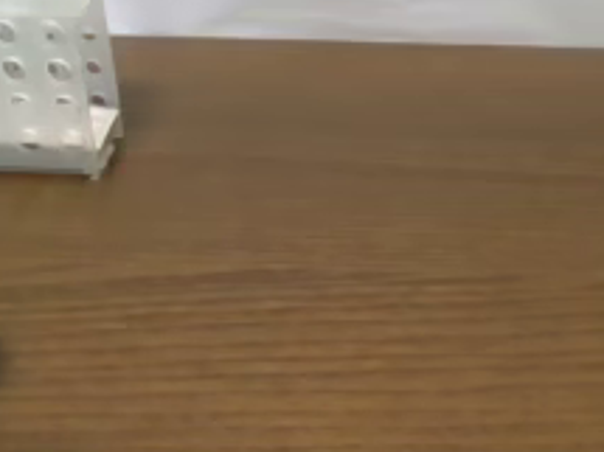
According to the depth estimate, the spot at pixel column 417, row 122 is 52.2 cm from the camera.
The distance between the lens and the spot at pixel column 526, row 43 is 61.0 cm.
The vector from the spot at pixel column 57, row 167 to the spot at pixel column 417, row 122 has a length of 19.6 cm.
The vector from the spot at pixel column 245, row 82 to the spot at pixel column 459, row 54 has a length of 14.3 cm.
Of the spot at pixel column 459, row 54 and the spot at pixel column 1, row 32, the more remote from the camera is the spot at pixel column 459, row 54.
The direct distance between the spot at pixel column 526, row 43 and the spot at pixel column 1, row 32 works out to 33.8 cm.
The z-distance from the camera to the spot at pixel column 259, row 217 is 44.4 cm.
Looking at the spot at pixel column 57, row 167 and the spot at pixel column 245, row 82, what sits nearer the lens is the spot at pixel column 57, row 167.
